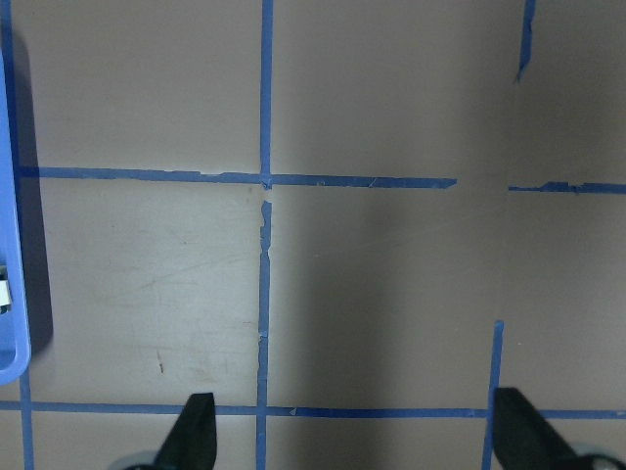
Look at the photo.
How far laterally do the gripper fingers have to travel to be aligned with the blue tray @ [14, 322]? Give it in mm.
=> left by 294
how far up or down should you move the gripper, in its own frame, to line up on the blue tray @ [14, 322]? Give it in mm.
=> down by 51
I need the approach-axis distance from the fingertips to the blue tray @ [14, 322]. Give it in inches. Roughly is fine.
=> 10
